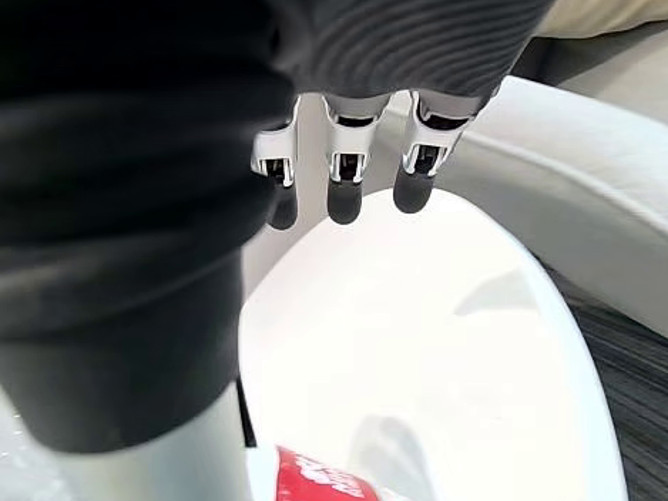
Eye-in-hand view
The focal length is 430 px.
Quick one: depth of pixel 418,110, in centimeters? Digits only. 11
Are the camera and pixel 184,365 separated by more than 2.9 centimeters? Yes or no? Yes
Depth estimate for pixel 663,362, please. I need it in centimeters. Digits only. 63
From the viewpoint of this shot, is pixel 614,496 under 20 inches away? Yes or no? Yes
